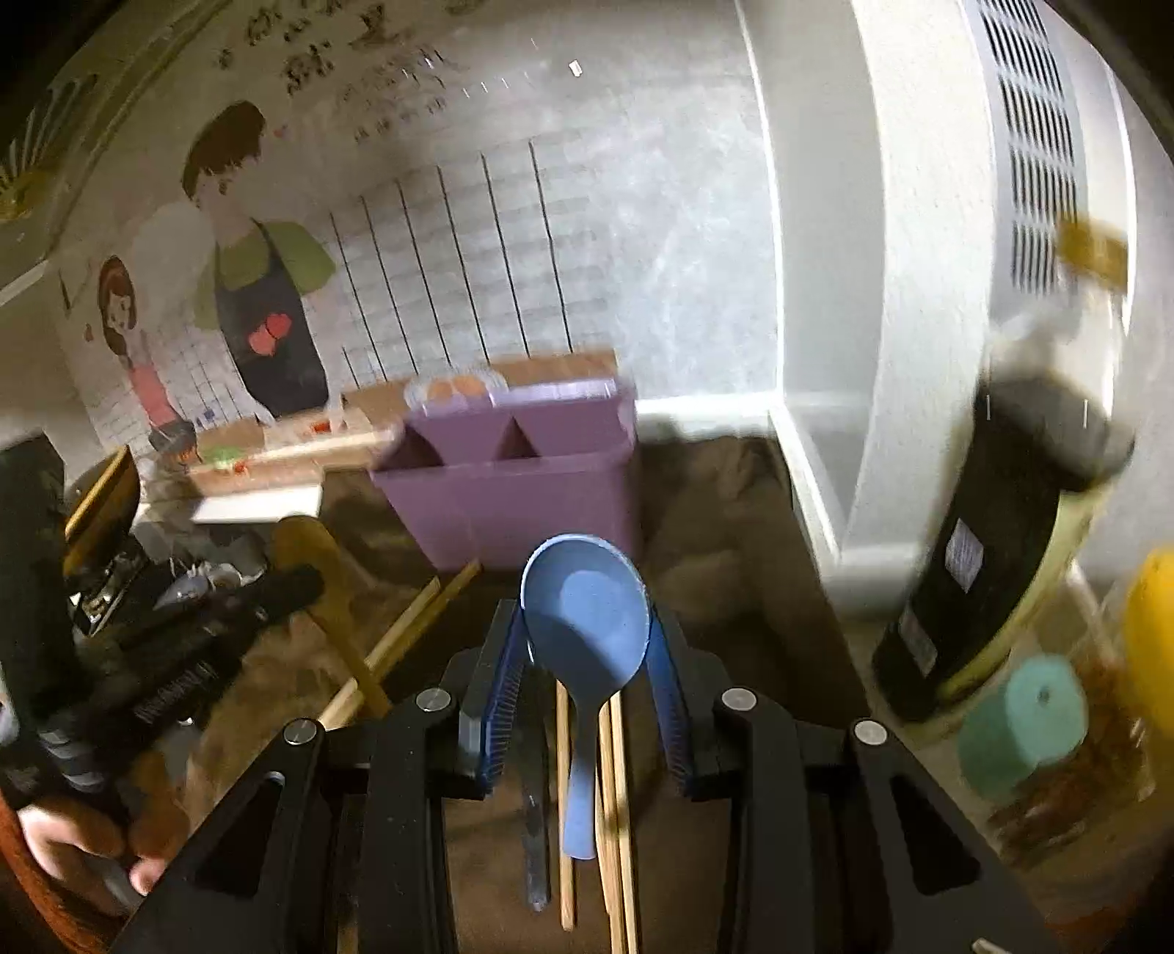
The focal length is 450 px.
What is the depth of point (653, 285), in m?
0.344
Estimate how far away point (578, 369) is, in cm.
40.4
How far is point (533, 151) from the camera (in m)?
0.279
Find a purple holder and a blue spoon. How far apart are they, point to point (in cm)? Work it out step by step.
Purple holder: at (483, 481), depth ≈ 28.4 cm
Blue spoon: at (585, 601), depth ≈ 11.1 cm
Difference in the image plane ≈ 7.5 cm
Depth difference = 28.4 − 11.1 = 17.3 cm
Total distance = √(difference in the image plane² + depth difference²) = √(7.5² + 17.3²) = 18.9 cm
